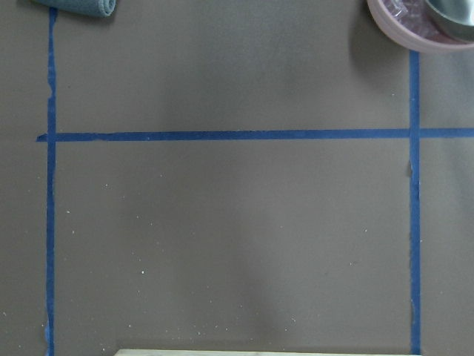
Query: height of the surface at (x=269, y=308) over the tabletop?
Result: 0.0 cm
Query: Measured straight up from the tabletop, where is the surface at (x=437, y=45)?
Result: 6.8 cm
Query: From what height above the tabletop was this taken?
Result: 37.5 cm
